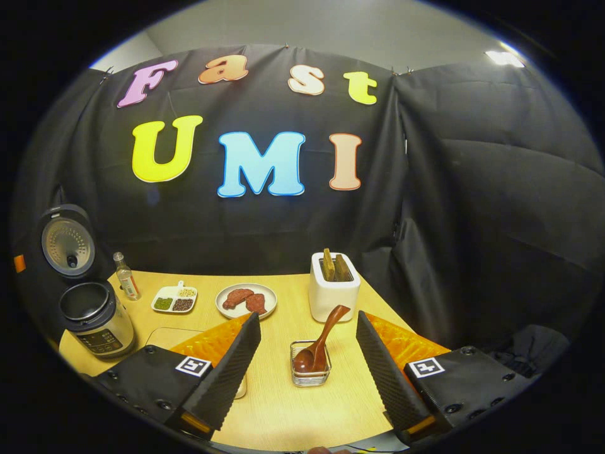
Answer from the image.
The camera is separated from the spot at (145,216) by 28.4 inches.
The camera is separated from the white toaster at (335,286) by 19.9 inches.
Seen from the camera, the spot at (189,152) lies at a depth of 28.5 inches.
Along the camera's viewing axis, the wooden spoon at (319,343) is 13.6 inches out.
Between the spot at (199,291) and the spot at (429,250), the one that lies farther from the camera is the spot at (429,250).
The camera sees the spot at (189,297) at a depth of 23.4 inches.
The spot at (289,169) sits 34.4 inches from the camera.
The spot at (179,112) lies at roughly 26.1 inches from the camera.
